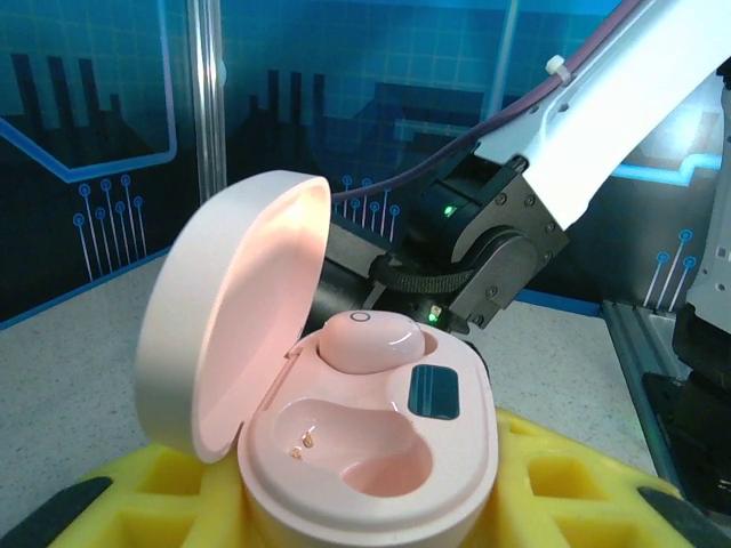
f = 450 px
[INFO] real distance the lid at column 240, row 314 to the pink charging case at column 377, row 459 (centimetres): 3
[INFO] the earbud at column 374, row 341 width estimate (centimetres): 2
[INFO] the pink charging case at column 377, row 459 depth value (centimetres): 7
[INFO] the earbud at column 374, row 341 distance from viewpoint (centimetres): 8
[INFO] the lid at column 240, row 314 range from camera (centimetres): 8
